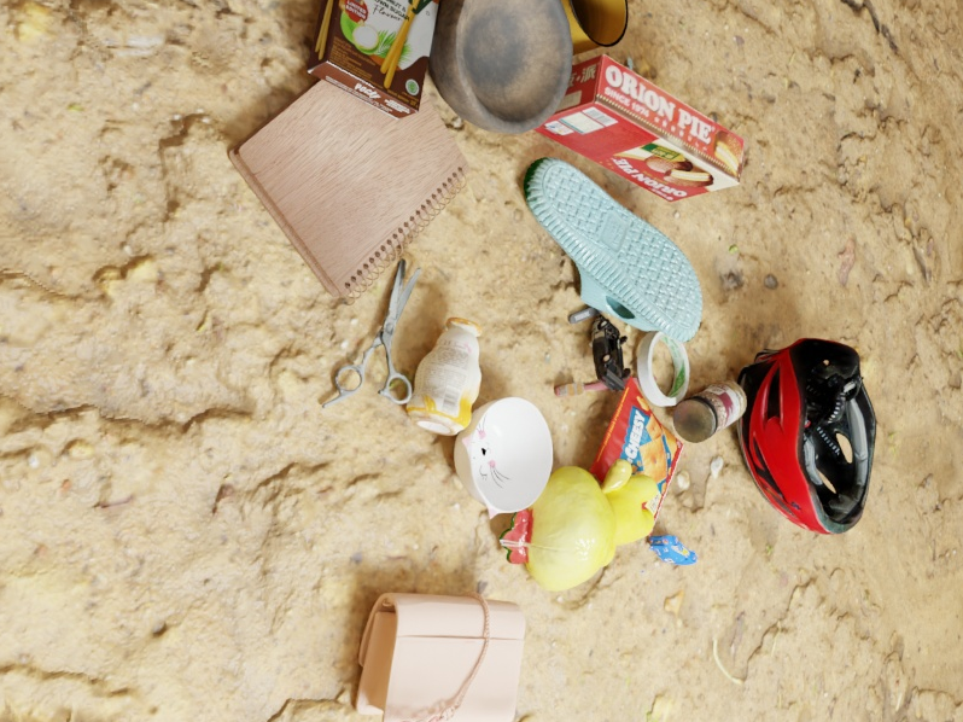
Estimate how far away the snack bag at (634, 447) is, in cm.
129.3
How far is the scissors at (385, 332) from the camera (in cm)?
102.4
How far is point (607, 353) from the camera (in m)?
1.234
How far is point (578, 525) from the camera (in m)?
1.138
